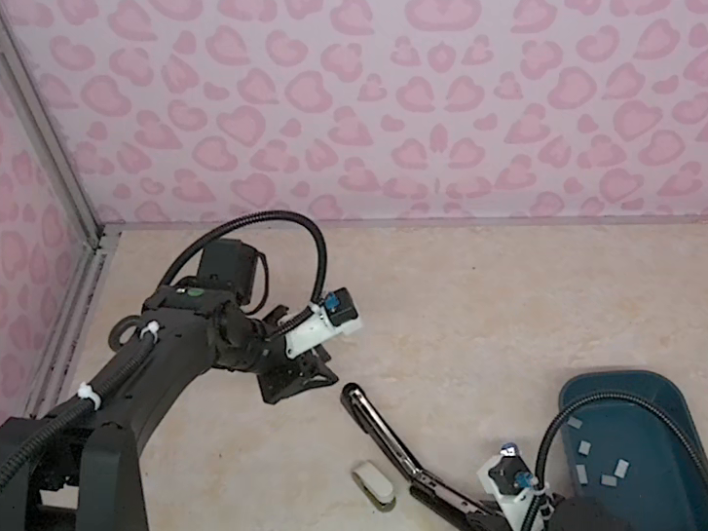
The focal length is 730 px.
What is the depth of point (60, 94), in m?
1.072
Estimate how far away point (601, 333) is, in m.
1.092
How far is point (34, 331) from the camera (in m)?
1.118
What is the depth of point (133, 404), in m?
0.536
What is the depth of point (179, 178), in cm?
120.3
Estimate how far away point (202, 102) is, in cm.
108.7
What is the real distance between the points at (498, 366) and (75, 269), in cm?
73.5
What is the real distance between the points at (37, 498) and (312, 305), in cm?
33.1
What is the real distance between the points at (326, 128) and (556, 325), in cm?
46.4
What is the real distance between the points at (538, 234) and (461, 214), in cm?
13.6
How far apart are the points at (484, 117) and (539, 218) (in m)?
0.237
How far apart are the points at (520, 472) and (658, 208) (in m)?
0.702
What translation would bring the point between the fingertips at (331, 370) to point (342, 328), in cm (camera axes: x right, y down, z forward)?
2.1, -5.7, -9.3
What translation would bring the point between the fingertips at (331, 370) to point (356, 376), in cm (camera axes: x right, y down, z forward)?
2.3, 2.4, 14.1
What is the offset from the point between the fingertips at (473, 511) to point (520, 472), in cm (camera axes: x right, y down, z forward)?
3.5, -7.5, -11.9
